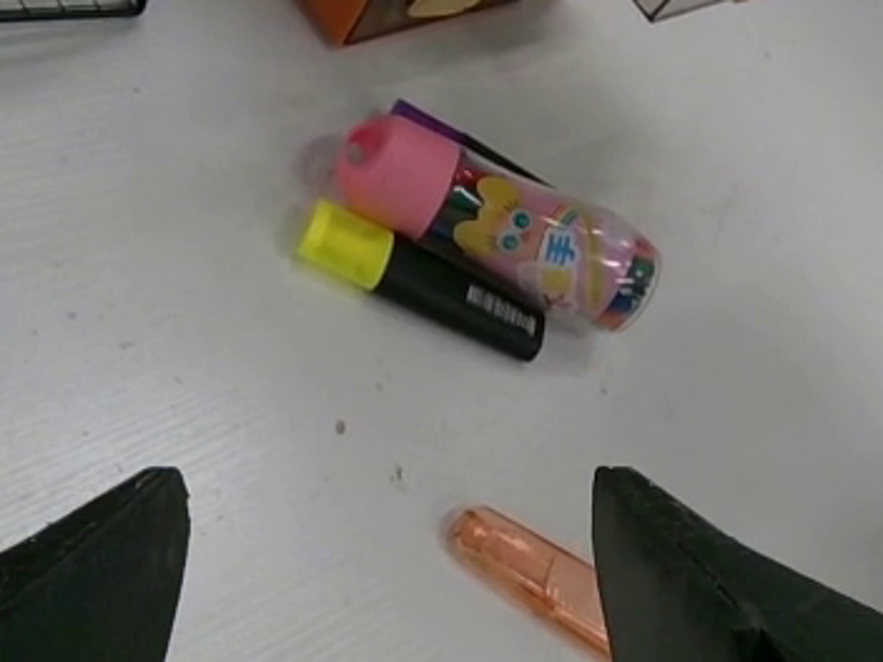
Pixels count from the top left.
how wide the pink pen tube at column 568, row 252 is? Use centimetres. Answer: 3.7
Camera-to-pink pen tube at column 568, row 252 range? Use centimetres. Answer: 38.1
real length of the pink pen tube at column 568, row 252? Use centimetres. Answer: 13.4
